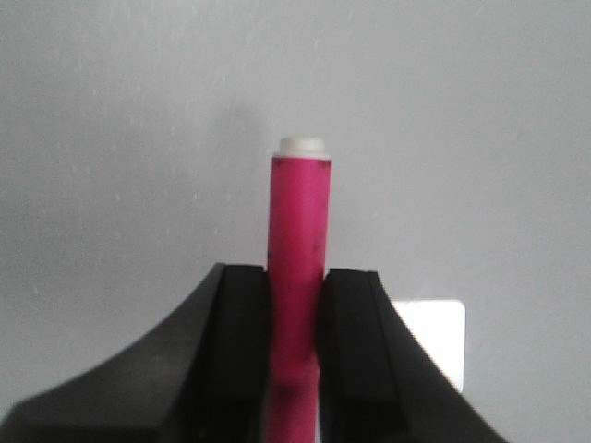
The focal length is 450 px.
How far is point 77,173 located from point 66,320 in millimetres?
46

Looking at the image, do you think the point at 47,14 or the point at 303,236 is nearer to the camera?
the point at 303,236

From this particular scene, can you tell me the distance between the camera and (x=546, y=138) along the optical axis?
0.163 m

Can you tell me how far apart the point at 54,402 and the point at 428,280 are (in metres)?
0.127

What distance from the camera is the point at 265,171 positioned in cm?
15.0

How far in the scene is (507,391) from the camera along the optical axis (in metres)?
0.167

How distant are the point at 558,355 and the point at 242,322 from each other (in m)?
0.137

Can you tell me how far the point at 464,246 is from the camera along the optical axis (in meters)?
0.162

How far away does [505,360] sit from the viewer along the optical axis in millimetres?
166

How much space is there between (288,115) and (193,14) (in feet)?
0.141

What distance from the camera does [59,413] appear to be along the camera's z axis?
0.060 metres

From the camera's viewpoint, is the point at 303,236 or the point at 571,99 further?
the point at 571,99

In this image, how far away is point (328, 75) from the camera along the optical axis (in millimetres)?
151

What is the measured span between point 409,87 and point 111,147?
100mm

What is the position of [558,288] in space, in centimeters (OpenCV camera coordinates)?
(9.6, 3.2, 16.8)

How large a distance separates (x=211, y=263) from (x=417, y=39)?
102 millimetres

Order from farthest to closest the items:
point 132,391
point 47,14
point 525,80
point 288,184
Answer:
point 525,80 > point 47,14 > point 288,184 > point 132,391

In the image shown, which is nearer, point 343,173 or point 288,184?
point 288,184

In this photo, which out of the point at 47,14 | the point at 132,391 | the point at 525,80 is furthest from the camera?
the point at 525,80

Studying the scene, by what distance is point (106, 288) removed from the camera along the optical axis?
0.145m

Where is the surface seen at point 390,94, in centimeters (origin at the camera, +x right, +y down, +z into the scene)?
(3.2, -3.6, 15.4)

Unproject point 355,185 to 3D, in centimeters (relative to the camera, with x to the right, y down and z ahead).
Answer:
(2.0, -0.5, 15.5)

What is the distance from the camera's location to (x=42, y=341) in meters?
0.143
